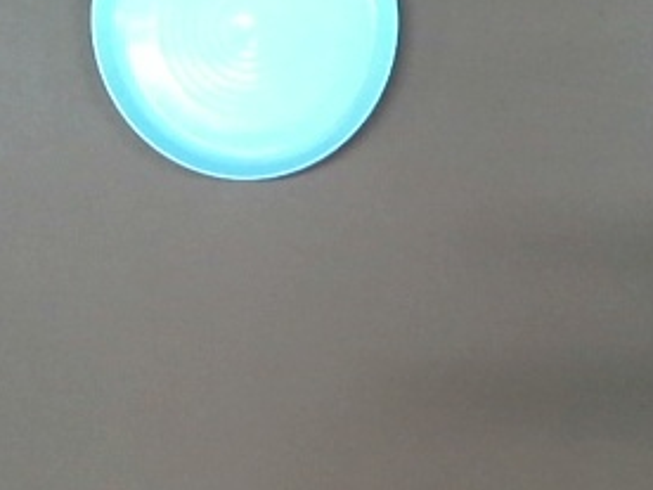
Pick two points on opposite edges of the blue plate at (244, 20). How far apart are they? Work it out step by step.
Physical span ≈ 18.7 cm
Edges: (91, 21), (398, 21)
Apparent span = 398 − 91 = 307 px
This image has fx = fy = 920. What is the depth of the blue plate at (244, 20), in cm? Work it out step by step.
Distance = focal length × physical span ÷ apparent span = 920 × 18.7 ÷ 307 = 56.0 cm
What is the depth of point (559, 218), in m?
0.589
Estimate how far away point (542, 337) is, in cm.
60.4
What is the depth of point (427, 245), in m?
0.593
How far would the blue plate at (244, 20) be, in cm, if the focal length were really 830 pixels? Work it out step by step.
Distance = focal length × physical span ÷ apparent span = 830 × 18.7 ÷ 307 = 50.6 cm
